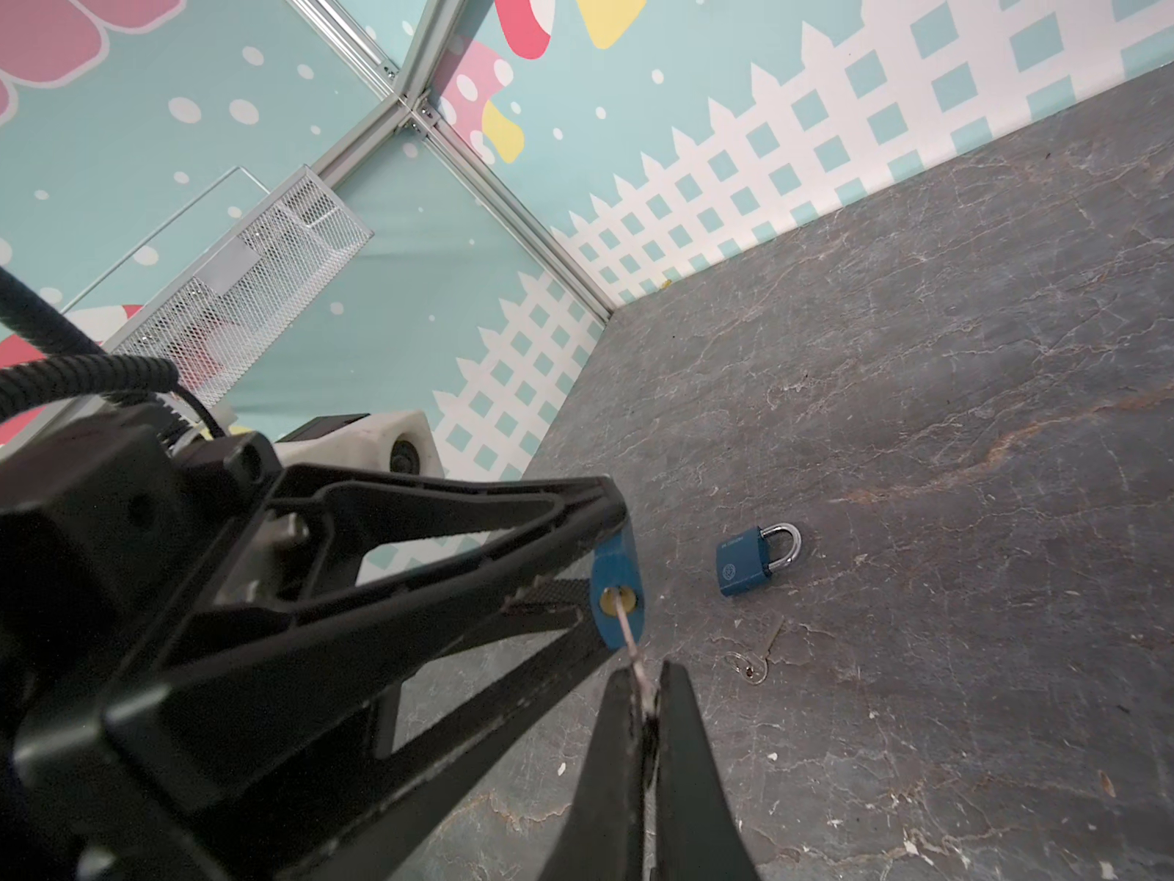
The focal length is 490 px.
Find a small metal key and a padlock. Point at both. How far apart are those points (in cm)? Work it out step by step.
Small metal key: pixel (753, 665), depth: about 29.9 cm
Padlock: pixel (743, 555), depth: about 33.5 cm
Offset in the image plane: about 5.4 cm
Depth offset = 33.5 - 29.9 = 3.6 cm
Total distance = sqrt(offset in the image plane^2 + depth offset^2) = sqrt(5.4^2 + 3.6^2) = 6.5 cm
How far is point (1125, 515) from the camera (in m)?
0.220
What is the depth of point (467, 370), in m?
0.765
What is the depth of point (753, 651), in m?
0.305
